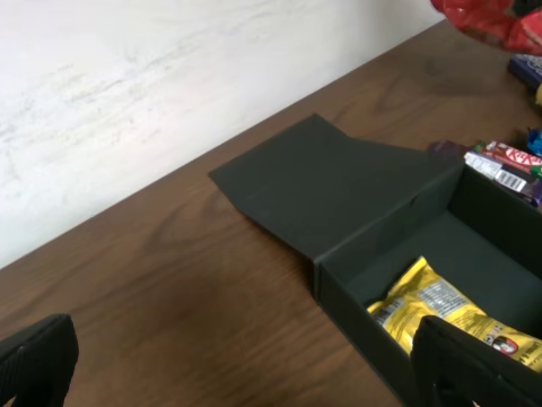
To be level with the yellow snack packet at 422,295, the gripper must still advance 206 mm.
To line up with the yellow snack packet at 422,295, the gripper must shift right.
